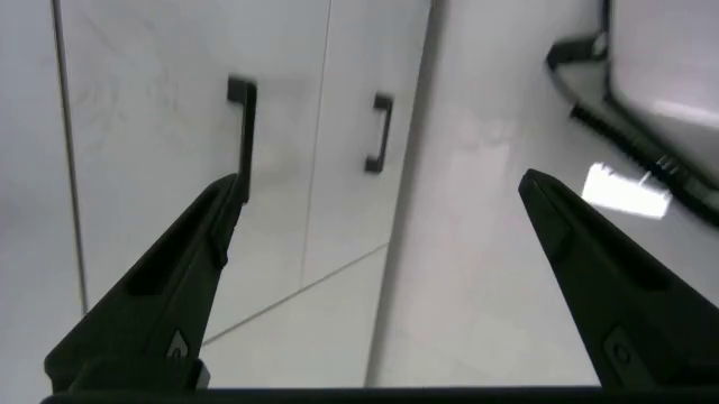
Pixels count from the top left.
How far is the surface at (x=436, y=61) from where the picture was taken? The estimated depth of the surface at (x=436, y=61) from the camera is 50.7 centimetres.
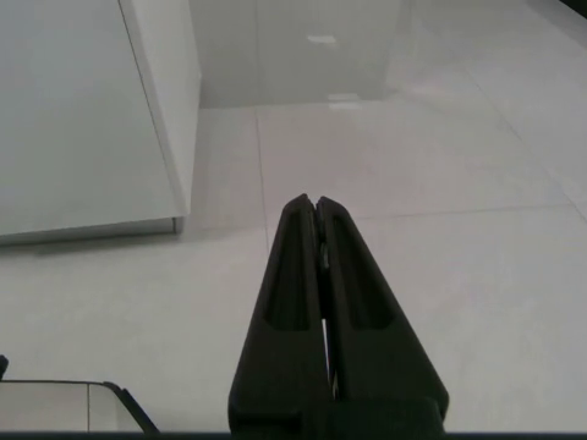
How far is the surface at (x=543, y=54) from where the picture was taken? The estimated depth of the surface at (x=543, y=54) from the camera is 139.5 centimetres.
